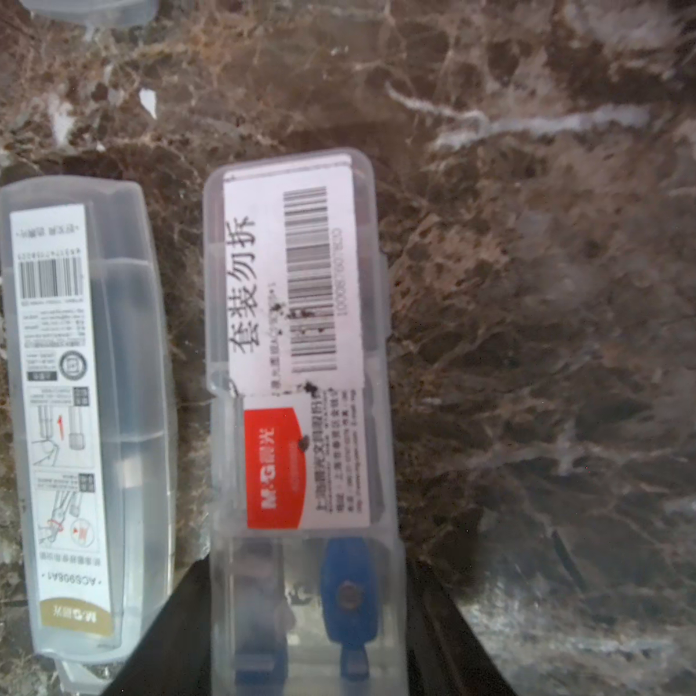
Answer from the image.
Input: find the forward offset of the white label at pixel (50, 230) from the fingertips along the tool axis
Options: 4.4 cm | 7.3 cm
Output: 4.4 cm
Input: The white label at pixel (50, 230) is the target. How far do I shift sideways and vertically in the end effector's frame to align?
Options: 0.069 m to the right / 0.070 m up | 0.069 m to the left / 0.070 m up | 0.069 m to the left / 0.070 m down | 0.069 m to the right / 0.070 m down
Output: 0.069 m to the left / 0.070 m up
